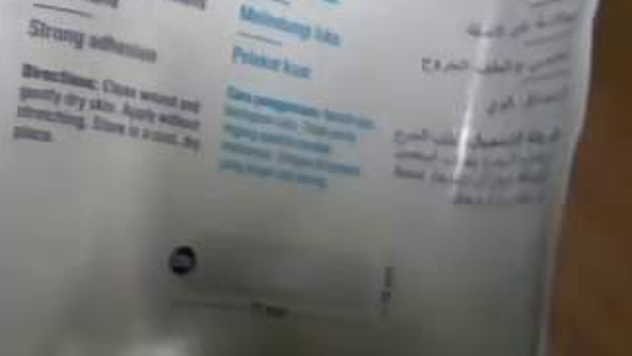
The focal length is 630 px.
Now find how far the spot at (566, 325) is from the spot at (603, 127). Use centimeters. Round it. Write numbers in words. Thirteen centimetres
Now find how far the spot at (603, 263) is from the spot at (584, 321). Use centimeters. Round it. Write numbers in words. Four centimetres
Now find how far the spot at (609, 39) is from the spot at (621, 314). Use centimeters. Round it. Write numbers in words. Nineteen centimetres
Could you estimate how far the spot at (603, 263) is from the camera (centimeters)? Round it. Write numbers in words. Forty-four centimetres
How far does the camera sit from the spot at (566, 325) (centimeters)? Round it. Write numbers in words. Forty-four centimetres
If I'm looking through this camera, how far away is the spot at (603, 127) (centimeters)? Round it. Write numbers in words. Forty-two centimetres
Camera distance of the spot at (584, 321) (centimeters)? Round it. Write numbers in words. Forty-five centimetres
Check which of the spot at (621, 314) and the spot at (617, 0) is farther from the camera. The spot at (621, 314)
